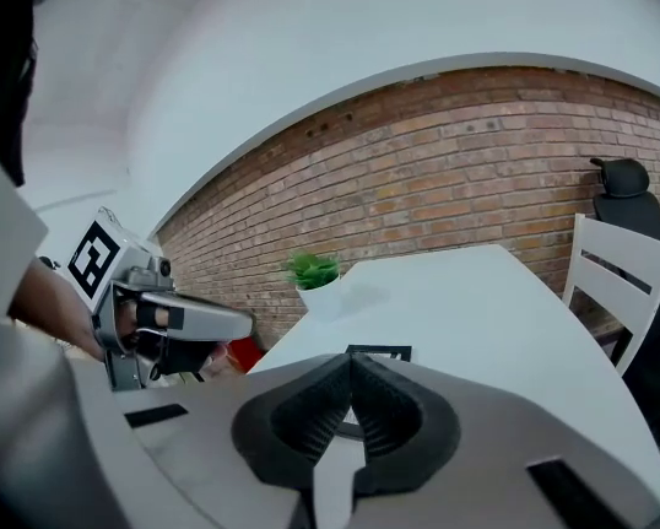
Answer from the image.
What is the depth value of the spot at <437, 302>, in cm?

The distance from the camera to the spot at <437, 302> is 36.8cm.

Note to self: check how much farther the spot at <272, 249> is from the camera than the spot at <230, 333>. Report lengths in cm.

The depth gap between the spot at <230, 333> and the farther spot at <272, 249> is 92.8cm.

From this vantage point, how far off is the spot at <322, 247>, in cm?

From where the picture was taken, the spot at <322, 247> is about 92.6cm away.

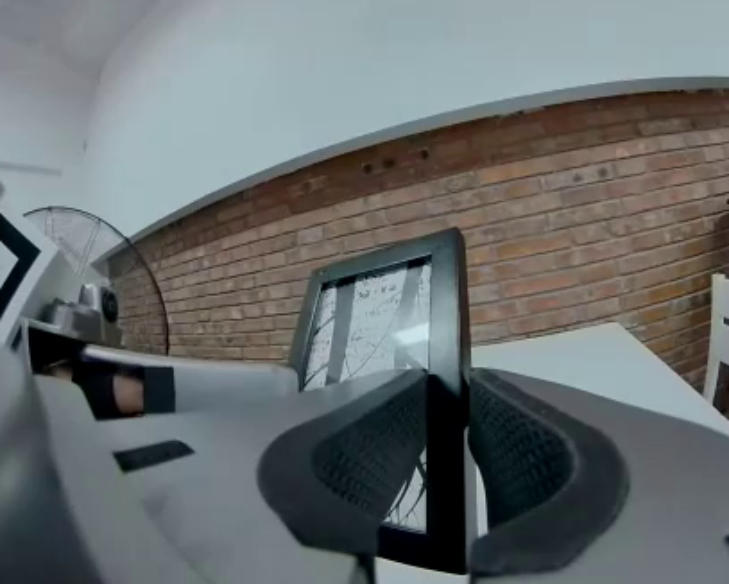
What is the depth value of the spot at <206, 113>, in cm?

The distance from the camera to the spot at <206, 113> is 96.1cm.

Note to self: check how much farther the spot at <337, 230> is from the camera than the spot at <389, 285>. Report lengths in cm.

The depth gap between the spot at <389, 285> and the farther spot at <337, 230> is 79.4cm.

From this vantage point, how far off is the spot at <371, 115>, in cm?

From where the picture was taken, the spot at <371, 115> is about 67.5cm away.

